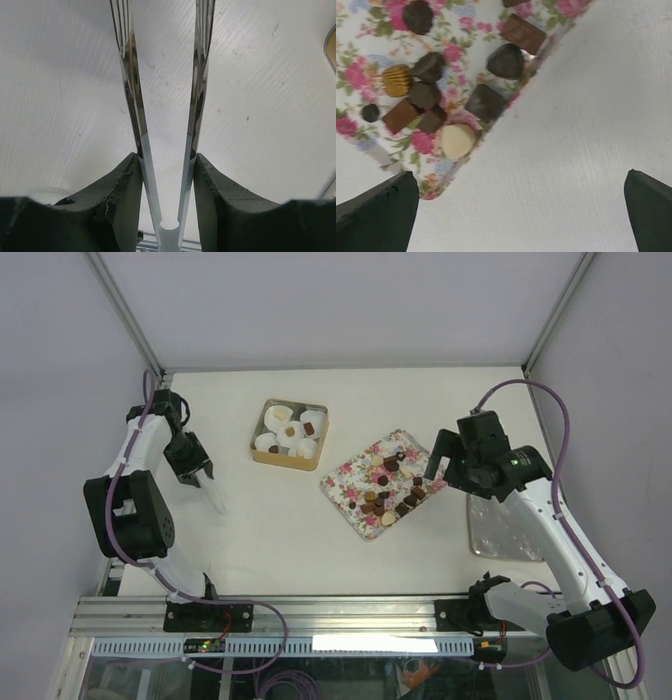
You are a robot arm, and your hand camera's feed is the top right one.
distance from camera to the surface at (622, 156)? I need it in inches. 12.3 in
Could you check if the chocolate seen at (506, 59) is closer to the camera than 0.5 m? yes
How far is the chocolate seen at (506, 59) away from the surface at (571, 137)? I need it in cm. 9.0 cm
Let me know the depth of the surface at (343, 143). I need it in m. 0.394 m
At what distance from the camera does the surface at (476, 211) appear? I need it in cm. 37.2 cm
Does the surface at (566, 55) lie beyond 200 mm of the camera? yes
